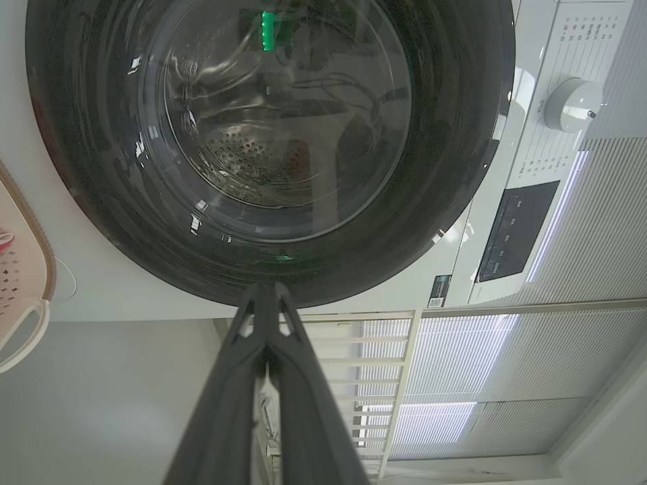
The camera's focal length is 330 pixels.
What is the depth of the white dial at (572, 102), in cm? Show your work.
Actual size ~ 5.6 cm
Edges: (564, 132), (580, 79)
Size in pixels = sqrt((580 - 564)**2 + (132 - 79)**2) = 55 px
Depth = focal length * actual size / size in pixels = 330 * 5.6 / 55 = 33.6 cm
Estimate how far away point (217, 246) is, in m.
0.481
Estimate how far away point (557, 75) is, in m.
0.331
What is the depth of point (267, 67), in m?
0.361
